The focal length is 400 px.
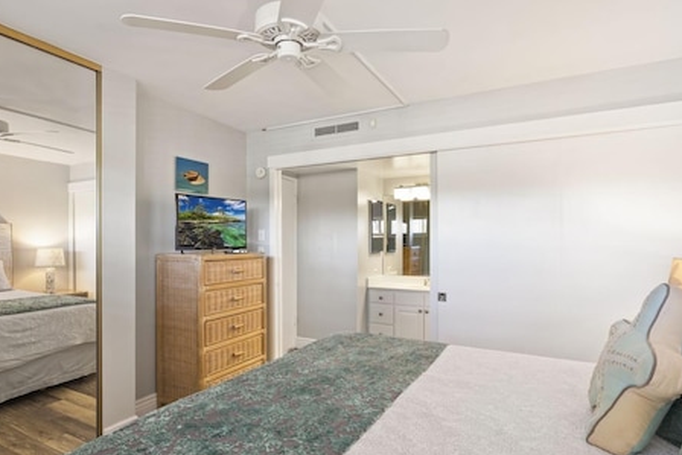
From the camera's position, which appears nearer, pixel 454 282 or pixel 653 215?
pixel 653 215

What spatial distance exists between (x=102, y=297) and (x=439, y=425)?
88.4 inches

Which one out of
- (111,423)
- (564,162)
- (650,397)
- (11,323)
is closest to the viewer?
(650,397)

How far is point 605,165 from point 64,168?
347cm

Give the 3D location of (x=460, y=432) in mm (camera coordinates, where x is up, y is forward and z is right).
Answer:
(-633, 1231, 358)

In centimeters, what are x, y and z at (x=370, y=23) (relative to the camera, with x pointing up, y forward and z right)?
(107, 220, 14)

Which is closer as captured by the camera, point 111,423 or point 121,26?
point 121,26

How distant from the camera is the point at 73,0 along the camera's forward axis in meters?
1.88

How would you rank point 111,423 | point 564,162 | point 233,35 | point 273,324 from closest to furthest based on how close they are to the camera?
point 233,35
point 111,423
point 564,162
point 273,324

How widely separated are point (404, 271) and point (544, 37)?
317 cm

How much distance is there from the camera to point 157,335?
3.06 m

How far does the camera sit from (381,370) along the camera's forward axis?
1.80 metres

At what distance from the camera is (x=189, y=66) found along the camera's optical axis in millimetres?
2601

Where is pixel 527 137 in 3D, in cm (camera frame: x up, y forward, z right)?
(63, 305, 132)

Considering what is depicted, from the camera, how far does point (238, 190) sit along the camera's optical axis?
13.4 feet

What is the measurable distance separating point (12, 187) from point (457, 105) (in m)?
3.05

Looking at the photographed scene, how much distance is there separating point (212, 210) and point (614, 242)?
9.58 feet

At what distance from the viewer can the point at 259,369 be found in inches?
68.3

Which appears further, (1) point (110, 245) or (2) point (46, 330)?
(1) point (110, 245)

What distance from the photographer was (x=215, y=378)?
300 cm

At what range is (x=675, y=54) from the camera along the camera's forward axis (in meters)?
2.70

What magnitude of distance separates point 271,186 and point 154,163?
3.95ft

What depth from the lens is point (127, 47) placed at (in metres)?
2.32
